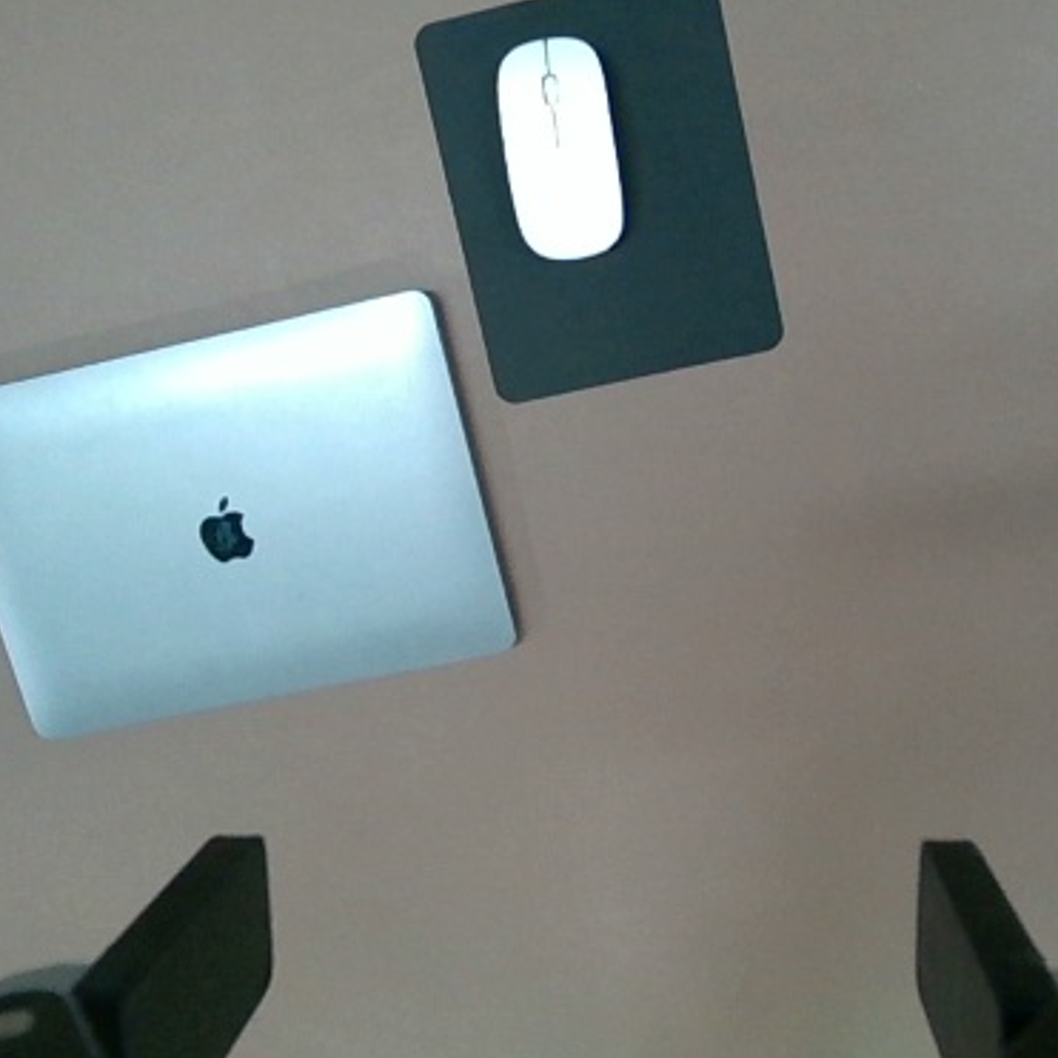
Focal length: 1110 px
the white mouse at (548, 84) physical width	2.3 inches
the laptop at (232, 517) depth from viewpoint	25.1 inches
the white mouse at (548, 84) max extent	4.5 inches
